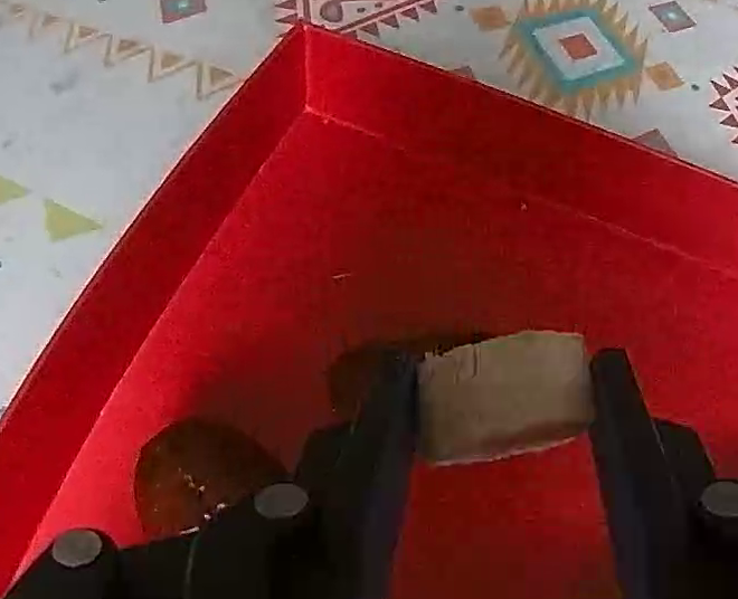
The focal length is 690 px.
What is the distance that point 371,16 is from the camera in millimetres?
242

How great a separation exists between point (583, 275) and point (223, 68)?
13.8cm

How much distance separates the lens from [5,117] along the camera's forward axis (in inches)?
8.29

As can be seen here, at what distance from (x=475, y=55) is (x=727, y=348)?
13.4cm

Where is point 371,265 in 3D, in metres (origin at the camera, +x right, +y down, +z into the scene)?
(0.001, -0.009, 0.184)

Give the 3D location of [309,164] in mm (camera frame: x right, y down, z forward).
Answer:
(-18, -39, 199)

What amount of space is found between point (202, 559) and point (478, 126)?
14.3 centimetres

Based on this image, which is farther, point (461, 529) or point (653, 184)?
point (653, 184)

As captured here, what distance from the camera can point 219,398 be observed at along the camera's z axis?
165 millimetres

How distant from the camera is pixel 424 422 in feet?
0.368

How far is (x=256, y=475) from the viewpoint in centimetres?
13.2

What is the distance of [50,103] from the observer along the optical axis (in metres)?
0.214

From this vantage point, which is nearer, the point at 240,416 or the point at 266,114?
the point at 240,416

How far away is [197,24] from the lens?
236mm

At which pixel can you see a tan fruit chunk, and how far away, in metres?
(504, 399), 0.106 metres

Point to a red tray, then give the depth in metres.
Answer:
[622, 218], 0.186 metres

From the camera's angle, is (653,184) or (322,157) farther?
(322,157)

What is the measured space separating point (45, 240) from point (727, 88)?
0.815 ft

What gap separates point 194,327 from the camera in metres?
0.173
